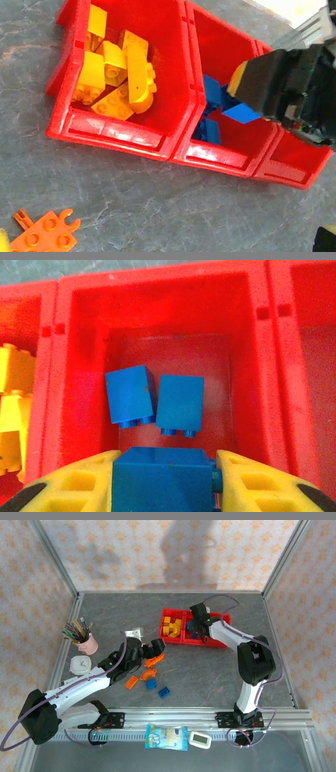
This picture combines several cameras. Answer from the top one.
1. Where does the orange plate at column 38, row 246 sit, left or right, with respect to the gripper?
Left
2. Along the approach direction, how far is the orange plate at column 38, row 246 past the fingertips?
0.090 m
